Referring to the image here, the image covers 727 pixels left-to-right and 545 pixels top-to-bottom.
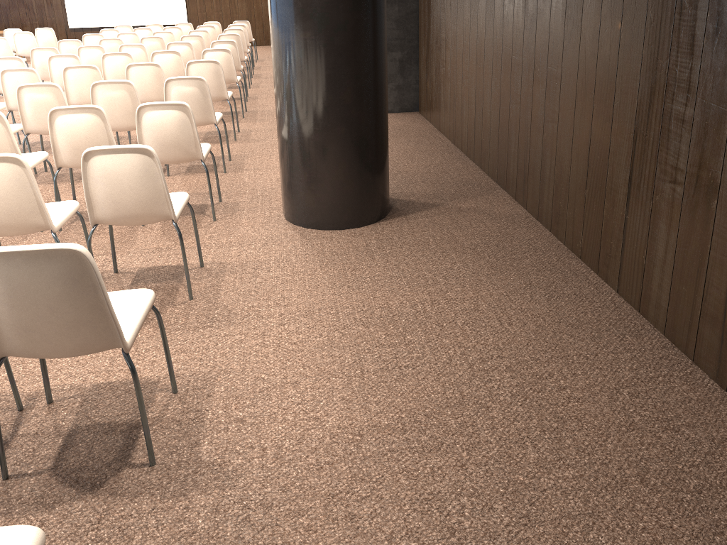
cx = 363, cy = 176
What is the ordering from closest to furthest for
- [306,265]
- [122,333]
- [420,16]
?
[122,333] → [306,265] → [420,16]

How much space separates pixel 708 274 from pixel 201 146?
3.45 m

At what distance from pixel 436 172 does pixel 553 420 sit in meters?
3.27

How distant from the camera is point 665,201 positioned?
112 inches

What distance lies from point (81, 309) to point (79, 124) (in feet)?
8.21

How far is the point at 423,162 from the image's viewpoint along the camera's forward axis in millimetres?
5796

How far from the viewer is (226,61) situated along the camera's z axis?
769 cm

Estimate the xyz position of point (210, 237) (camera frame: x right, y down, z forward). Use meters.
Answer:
(-1.04, 0.41, 4.22)

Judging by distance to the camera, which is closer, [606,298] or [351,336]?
[351,336]

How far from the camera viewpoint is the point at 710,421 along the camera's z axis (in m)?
2.36

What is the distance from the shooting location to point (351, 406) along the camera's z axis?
2499 mm

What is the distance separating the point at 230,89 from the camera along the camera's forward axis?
33.3 feet

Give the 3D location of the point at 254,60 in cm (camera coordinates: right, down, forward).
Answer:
(-243, -259, 1390)

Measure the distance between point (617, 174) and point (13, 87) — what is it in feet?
19.0

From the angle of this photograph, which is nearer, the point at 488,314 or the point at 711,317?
the point at 711,317

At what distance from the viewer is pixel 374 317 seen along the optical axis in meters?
3.16

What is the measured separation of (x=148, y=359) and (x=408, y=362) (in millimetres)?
1191

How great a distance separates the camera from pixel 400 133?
6.92 metres

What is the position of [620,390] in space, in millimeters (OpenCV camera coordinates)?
(1053, 879, 2553)

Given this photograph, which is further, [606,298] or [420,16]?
[420,16]

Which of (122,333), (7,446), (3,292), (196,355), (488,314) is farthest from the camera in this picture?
(488,314)

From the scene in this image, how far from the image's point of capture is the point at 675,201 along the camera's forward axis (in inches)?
109

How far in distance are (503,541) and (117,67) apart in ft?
23.0
